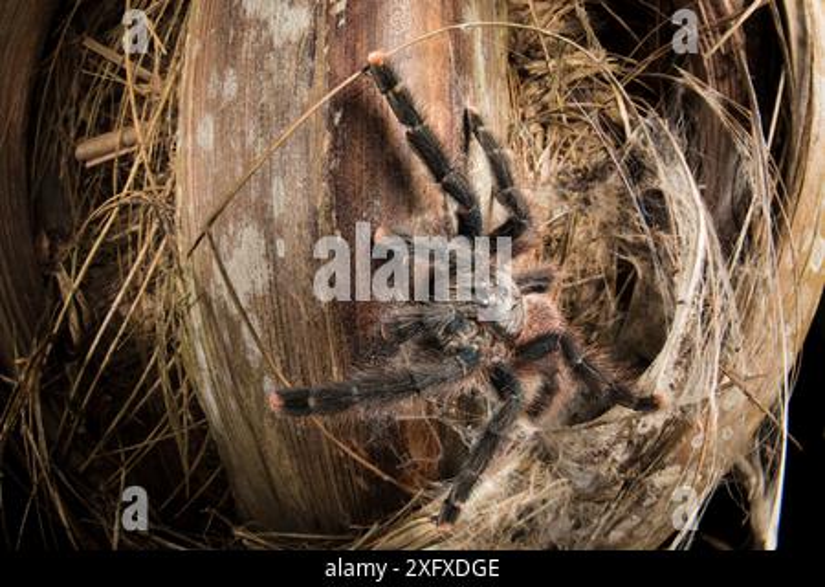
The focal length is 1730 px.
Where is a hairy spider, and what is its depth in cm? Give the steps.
Pixel: (472, 342)
Opposite edges: (380, 52), (501, 444)
Size in the image = sqrt((501 - 380)^2 + (444 - 52)^2) = 410 px
Actual size: about 10.5 cm
Distance = focal length * actual size / size in the image = 1730 * 10.5 / 410 = 44.3 cm
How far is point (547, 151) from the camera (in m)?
0.479
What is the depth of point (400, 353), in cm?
43.2
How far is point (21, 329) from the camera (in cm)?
49.3
